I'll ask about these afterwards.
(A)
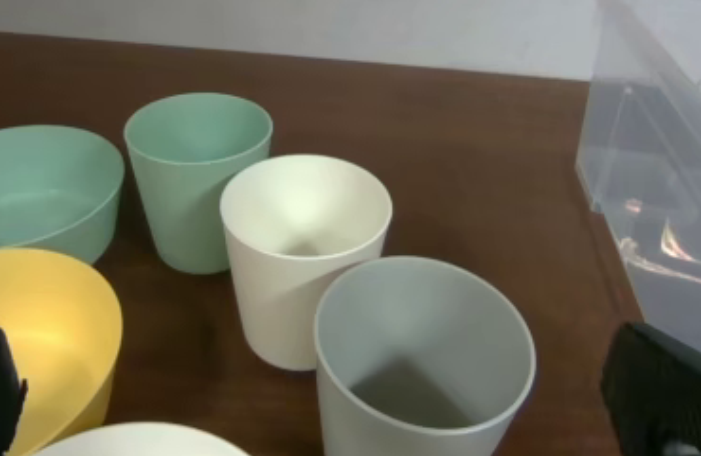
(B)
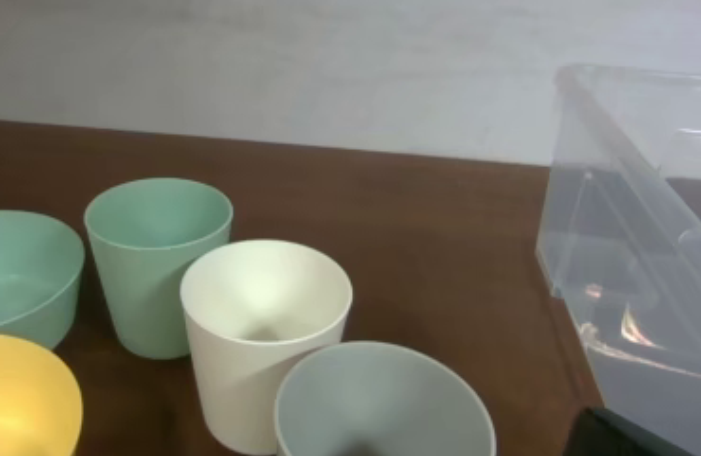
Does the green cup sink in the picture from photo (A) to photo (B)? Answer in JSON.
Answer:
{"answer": "yes"}
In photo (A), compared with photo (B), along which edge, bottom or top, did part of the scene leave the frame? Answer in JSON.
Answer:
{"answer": "top"}
